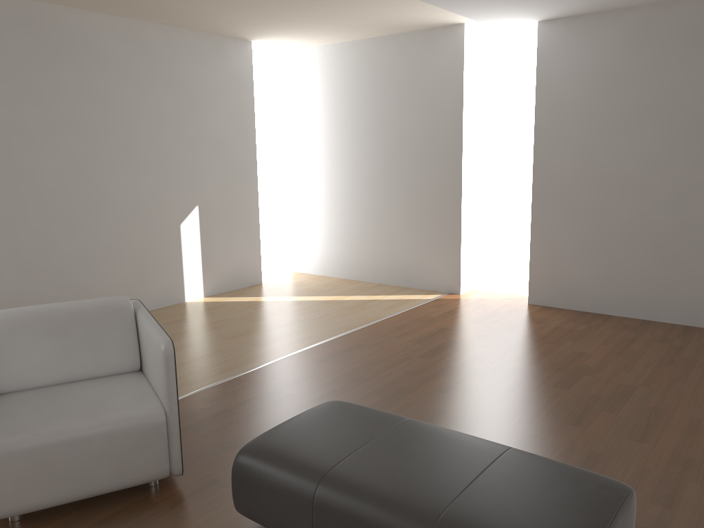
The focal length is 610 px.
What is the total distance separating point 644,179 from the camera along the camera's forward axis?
16.2 ft

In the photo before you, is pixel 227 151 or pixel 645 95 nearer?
pixel 645 95

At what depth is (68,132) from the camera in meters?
4.92

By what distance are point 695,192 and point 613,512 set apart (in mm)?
3708

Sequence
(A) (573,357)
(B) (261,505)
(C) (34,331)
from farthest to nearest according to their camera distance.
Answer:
(A) (573,357) > (C) (34,331) > (B) (261,505)

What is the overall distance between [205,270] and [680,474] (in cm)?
464

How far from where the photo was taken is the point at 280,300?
19.7 feet

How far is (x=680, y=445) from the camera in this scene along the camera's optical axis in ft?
9.62

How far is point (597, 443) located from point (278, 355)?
2.22 meters

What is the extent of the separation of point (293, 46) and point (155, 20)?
5.80 ft

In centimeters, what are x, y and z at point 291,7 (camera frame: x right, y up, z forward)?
(-50, 209, 496)

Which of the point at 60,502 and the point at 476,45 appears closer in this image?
the point at 60,502

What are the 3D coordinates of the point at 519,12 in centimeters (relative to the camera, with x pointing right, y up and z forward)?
(135, 203, 493)

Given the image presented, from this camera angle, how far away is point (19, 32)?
15.0ft

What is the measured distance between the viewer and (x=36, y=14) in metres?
4.64

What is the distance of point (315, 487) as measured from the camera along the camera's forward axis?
6.71ft

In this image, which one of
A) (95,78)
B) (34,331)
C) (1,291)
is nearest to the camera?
(34,331)

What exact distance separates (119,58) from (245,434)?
12.0ft

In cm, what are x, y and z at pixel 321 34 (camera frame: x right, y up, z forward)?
(-31, 230, 611)

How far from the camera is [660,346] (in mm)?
4402

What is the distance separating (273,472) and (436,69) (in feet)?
15.5

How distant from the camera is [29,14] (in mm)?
4599

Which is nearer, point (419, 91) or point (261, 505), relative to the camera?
point (261, 505)
